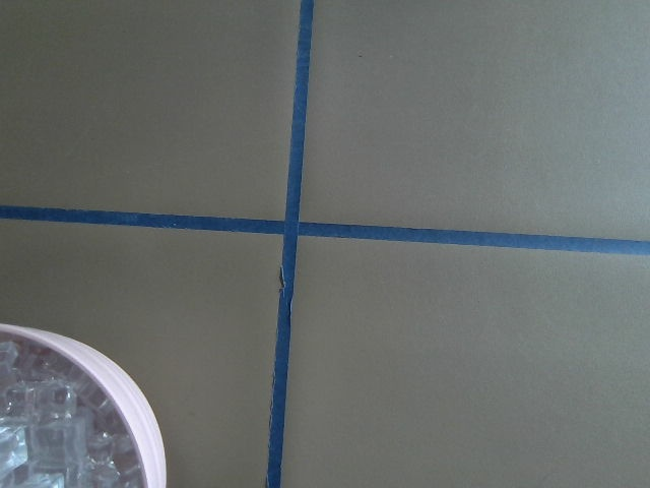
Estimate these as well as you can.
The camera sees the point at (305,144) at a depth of 13.9 in.
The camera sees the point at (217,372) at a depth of 13.6 in.
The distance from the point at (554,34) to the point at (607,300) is 7.9 in.
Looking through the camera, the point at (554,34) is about 13.8 in away.
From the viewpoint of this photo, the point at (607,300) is 13.3 in away.
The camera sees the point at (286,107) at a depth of 14.0 in.
